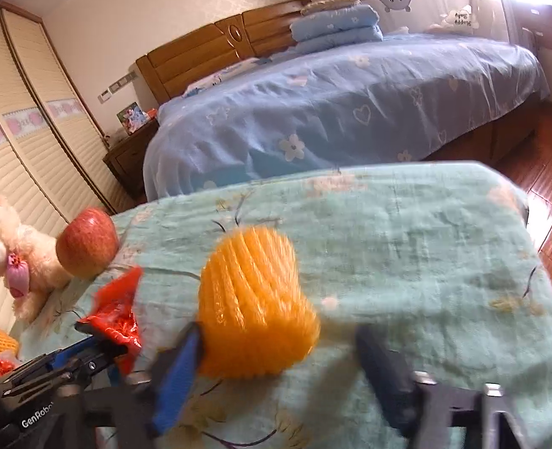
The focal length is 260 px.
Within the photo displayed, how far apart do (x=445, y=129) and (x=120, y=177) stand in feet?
6.99

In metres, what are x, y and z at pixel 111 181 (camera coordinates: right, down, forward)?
(-1.269, -0.375, 1.715)

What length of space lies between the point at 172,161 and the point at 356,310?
36.7 centimetres

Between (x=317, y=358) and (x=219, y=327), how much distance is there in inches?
2.11

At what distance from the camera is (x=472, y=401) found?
0.05 meters

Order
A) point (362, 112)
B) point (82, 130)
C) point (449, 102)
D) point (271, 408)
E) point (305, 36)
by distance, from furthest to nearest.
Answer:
1. point (82, 130)
2. point (305, 36)
3. point (449, 102)
4. point (362, 112)
5. point (271, 408)

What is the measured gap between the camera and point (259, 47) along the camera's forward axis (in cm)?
200.5

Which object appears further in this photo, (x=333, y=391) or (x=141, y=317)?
(x=141, y=317)

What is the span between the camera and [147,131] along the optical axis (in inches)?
69.69

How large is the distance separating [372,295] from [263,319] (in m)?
0.07

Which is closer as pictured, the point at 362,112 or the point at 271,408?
the point at 271,408

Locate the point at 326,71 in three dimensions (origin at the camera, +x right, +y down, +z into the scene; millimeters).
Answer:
(92, -293, 428)

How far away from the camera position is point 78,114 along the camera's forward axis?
1.53 metres

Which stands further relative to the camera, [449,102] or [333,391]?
[449,102]

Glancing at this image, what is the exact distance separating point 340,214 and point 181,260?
0.14 metres

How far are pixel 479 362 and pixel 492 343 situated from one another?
1.2 cm

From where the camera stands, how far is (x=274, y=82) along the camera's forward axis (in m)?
0.43

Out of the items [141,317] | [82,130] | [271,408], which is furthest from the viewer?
[82,130]

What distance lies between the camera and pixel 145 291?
21.1cm

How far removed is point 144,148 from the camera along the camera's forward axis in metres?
1.81

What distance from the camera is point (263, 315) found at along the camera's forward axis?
95 mm

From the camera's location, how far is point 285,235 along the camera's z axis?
0.627ft

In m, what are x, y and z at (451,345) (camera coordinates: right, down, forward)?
(0.083, 0.054, 0.091)
